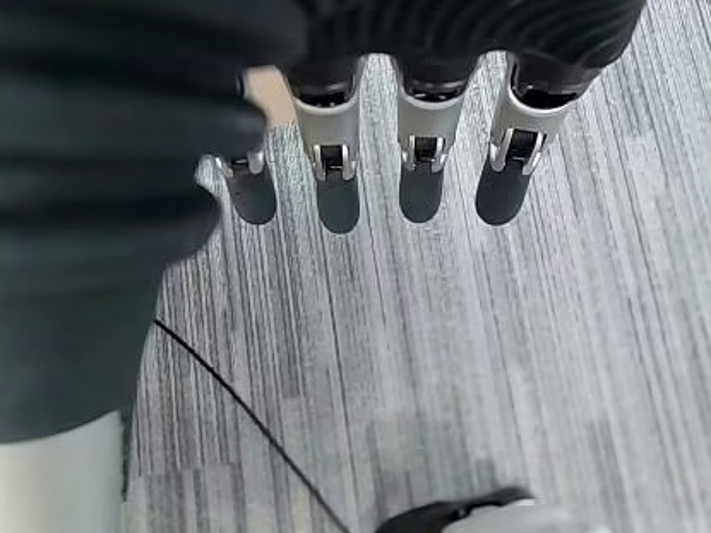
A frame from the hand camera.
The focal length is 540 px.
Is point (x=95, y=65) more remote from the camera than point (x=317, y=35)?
nope
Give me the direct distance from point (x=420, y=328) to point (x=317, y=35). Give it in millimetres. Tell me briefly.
That's roughly 555 mm.
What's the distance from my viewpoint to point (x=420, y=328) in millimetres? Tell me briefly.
Close to 629 mm.
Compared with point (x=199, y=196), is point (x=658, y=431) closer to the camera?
nope
